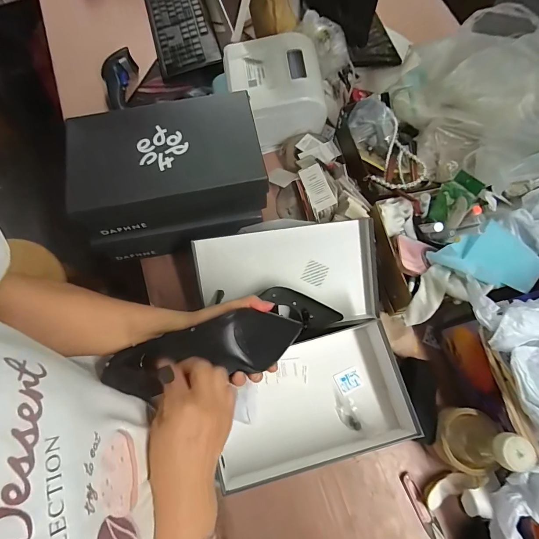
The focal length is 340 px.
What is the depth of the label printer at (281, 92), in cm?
70.0
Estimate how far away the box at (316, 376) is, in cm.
56.1
